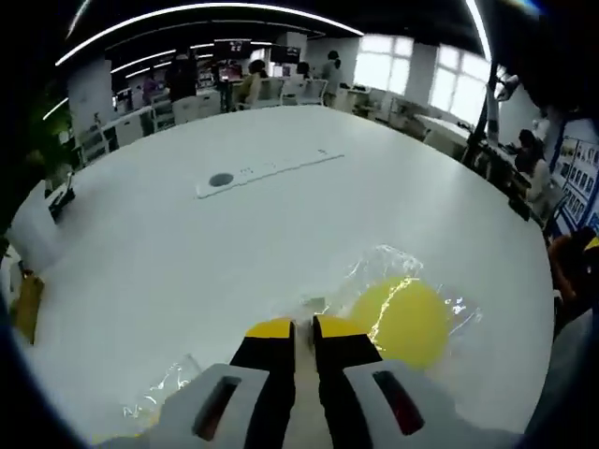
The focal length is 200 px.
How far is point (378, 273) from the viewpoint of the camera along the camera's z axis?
0.183m

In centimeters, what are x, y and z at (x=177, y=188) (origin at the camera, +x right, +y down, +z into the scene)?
(-20.9, -6.0, 27.9)

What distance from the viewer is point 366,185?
1.014 ft

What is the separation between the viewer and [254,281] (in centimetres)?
17.3

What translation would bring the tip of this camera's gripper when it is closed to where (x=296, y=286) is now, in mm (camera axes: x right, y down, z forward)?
(-4, 5, 47)

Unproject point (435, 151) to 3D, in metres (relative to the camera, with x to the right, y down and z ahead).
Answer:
(0.470, -0.260, 0.555)

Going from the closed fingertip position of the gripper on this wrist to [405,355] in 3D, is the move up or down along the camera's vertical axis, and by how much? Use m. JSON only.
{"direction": "down", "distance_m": 0.033}

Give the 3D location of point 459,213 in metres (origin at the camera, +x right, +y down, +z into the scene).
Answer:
(0.278, -0.019, 0.274)

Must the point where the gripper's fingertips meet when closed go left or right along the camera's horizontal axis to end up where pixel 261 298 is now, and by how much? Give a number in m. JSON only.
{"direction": "left", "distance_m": 0.033}

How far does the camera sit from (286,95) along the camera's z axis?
235.2 cm

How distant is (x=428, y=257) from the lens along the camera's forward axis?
19.9 centimetres

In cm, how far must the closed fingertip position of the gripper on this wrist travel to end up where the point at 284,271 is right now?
6.0

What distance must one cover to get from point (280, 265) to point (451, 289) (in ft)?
0.621

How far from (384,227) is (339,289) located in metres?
0.109

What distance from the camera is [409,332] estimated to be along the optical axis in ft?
0.338

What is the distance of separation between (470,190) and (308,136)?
44.4cm

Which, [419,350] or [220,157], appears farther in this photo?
[220,157]

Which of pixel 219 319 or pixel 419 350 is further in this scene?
pixel 219 319

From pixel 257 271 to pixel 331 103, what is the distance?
143.70 inches

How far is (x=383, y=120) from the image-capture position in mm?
4233

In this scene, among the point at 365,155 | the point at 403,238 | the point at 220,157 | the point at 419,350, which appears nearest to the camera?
the point at 419,350

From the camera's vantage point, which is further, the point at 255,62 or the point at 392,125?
the point at 392,125

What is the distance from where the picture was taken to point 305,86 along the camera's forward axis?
7.658ft

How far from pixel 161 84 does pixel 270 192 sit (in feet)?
15.630

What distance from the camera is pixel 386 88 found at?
3.851m

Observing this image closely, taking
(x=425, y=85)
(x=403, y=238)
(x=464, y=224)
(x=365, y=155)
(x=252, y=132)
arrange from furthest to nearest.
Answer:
1. (x=425, y=85)
2. (x=252, y=132)
3. (x=365, y=155)
4. (x=464, y=224)
5. (x=403, y=238)

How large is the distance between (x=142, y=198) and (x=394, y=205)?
0.413 metres
